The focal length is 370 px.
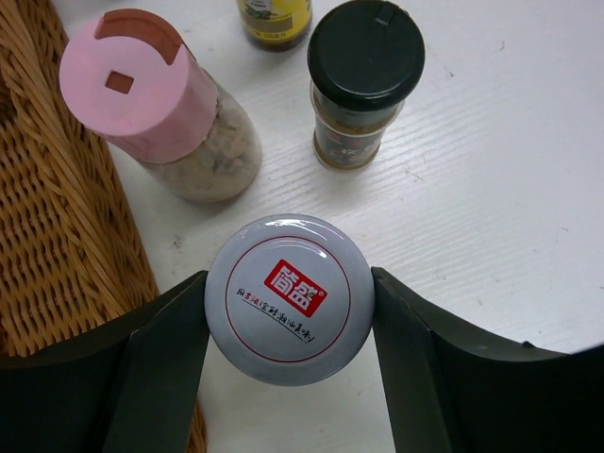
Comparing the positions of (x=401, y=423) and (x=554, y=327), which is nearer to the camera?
(x=401, y=423)

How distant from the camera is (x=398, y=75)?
0.125 meters

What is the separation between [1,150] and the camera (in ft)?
0.753

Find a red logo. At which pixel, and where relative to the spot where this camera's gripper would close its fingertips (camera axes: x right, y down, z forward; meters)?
(290, 274), offset (0.000, -0.004, -0.025)

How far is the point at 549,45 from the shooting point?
0.230 meters

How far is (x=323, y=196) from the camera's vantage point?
0.747 feet

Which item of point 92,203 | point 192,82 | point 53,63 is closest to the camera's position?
point 192,82

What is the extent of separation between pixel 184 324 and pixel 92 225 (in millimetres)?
92

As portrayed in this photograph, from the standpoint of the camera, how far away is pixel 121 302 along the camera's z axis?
6.64 inches

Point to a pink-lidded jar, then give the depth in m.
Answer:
(151, 104), 0.126 m

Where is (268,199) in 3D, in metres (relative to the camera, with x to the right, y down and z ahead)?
(-0.022, -0.019, 0.229)

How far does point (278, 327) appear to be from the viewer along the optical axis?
0.403 feet

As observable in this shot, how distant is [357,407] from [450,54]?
22.3cm

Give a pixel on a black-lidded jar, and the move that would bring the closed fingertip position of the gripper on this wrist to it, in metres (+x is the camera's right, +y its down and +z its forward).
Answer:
(363, 80), offset (0.025, -0.070, -0.023)

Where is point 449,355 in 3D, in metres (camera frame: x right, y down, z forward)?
(0.026, 0.023, 0.067)

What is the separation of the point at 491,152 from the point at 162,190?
0.204 m

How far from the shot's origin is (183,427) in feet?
0.358

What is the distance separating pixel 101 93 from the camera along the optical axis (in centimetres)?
12.7

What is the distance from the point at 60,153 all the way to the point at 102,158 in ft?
0.135

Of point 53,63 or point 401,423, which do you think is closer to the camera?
point 401,423
